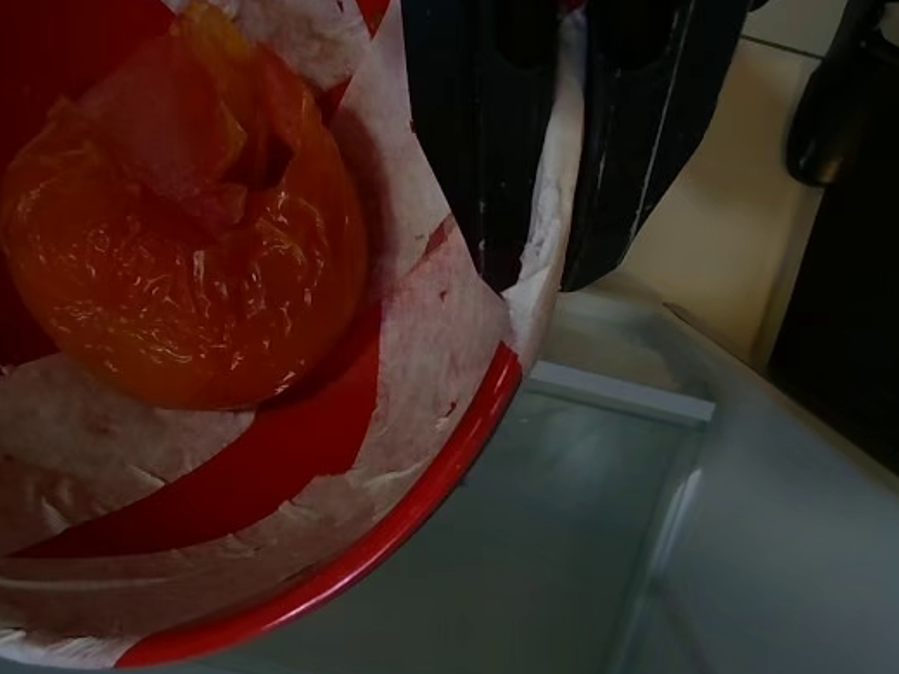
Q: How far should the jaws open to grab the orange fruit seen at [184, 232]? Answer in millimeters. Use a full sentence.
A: A grasp on the orange fruit seen at [184, 232] requires a jaw opening of about 71 millimeters.
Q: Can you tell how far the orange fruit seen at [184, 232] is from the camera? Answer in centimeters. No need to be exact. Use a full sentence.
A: The depth of the orange fruit seen at [184, 232] is 14 centimeters.
